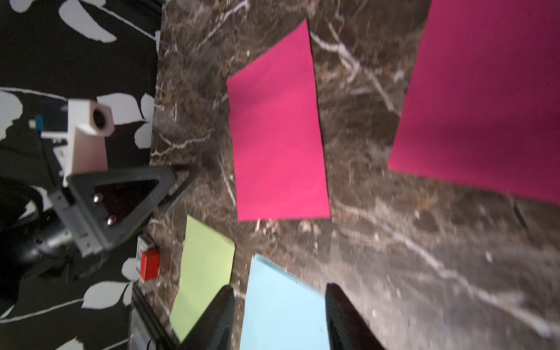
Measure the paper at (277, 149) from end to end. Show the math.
Physical size ≈ 20.7 cm
Opposite edges: (267, 52), (284, 218)
Size in pixels = √((284 - 267)² + (218 - 52)²) = 167 px
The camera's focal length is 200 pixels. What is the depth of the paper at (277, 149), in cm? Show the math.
Distance = focal length × physical size / size in pixels = 200 × 20.7 / 167 = 24.8 cm
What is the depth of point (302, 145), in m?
0.227
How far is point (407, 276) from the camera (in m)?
0.162
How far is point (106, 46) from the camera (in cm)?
46.1
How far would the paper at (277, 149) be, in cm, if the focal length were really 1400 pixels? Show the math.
Distance = focal length × physical size / size in pixels = 1400 × 20.7 / 167 = 173.5 cm
